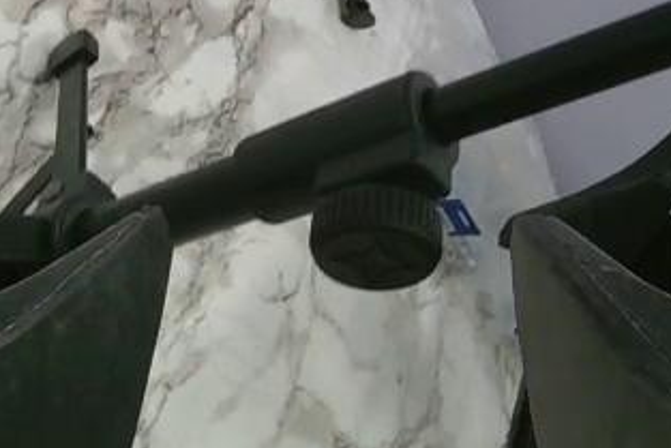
1. narrower than 0.4 in, the knob? (Y/N)
N.
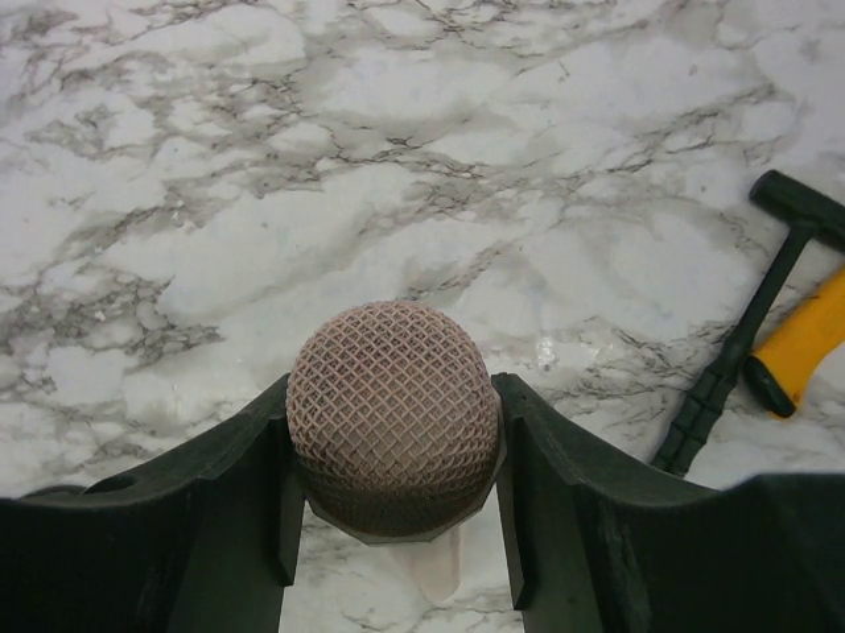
2. narrower than 1 in, the microphone? (Y/N)
N.
